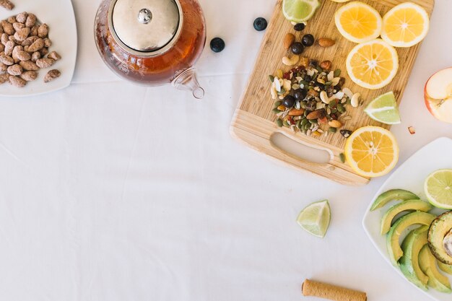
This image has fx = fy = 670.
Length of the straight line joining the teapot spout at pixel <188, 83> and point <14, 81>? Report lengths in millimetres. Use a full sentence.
The teapot spout at pixel <188, 83> and point <14, 81> sit about 235 millimetres from each other.
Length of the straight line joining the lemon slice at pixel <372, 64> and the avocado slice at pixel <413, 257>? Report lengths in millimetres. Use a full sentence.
The lemon slice at pixel <372, 64> and the avocado slice at pixel <413, 257> sit about 256 millimetres from each other.
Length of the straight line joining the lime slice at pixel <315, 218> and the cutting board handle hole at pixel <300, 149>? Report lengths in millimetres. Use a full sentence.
The lime slice at pixel <315, 218> and the cutting board handle hole at pixel <300, 149> sit about 95 millimetres from each other.
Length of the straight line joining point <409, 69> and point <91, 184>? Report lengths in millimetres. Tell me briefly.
Point <409, 69> and point <91, 184> sit about 453 millimetres from each other.
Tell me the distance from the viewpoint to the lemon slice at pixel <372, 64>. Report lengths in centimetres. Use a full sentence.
The distance from the camera to the lemon slice at pixel <372, 64> is 86.1 centimetres.
